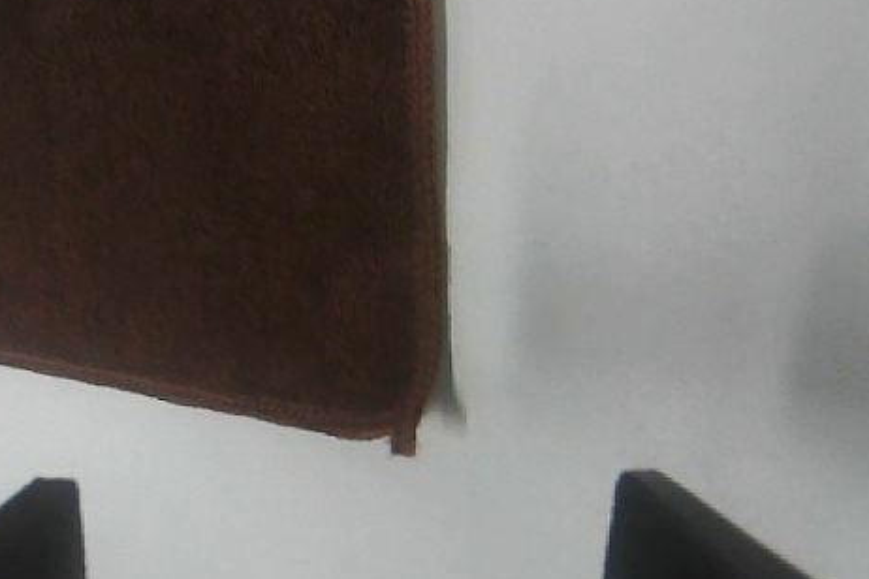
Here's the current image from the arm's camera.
The approach-axis offset between the TCP and the towel at (115, 126) is 13 centimeters.
The left-right offset of the towel at (115, 126) with respect to the end effector is 5 centimeters left.
In the wrist camera image, pointing straight at the towel at (115, 126) requires the gripper to move up.
